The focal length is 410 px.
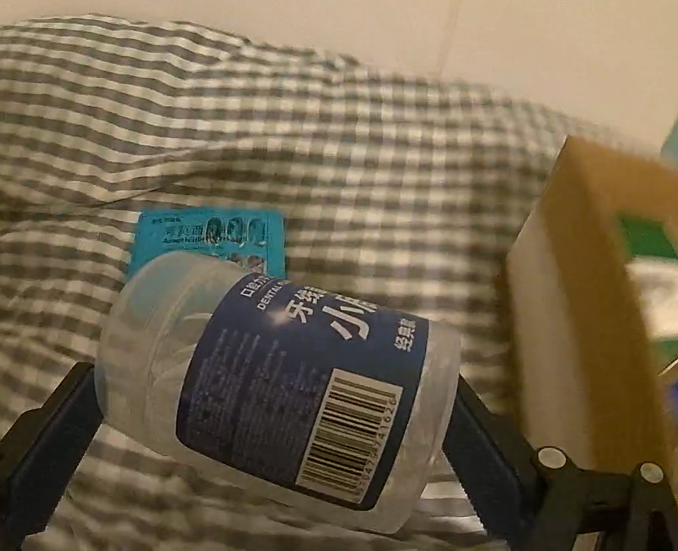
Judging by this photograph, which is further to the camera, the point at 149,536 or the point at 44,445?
the point at 149,536

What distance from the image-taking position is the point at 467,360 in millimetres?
220

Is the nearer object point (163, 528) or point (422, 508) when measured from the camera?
point (163, 528)

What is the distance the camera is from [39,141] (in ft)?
0.76

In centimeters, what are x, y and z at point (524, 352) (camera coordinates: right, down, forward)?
(9.7, 4.0, 19.9)

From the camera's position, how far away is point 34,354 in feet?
0.59

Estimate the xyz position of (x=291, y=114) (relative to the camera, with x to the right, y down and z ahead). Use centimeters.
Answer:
(-3.3, -11.9, 28.9)

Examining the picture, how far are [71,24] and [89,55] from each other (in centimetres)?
5.0

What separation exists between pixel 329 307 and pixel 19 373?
0.603 ft

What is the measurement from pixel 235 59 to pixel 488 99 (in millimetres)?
213

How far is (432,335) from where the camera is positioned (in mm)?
103

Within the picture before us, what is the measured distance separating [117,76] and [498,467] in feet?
1.10

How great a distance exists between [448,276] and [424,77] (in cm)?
18.3

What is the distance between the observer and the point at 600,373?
0.433ft

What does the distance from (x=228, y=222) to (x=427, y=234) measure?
0.13 m

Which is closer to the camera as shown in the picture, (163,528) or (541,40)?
(163,528)

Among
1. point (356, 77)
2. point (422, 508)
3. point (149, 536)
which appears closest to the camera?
point (149, 536)

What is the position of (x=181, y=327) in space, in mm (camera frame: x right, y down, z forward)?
(-38, 13, 96)

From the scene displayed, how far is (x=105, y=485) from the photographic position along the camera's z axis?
148 millimetres

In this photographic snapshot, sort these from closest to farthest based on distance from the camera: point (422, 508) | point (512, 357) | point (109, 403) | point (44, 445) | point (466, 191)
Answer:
point (44, 445) < point (109, 403) < point (422, 508) < point (512, 357) < point (466, 191)

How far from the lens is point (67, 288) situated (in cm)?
21.5

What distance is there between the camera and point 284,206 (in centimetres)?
26.8

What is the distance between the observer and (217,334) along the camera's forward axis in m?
0.10
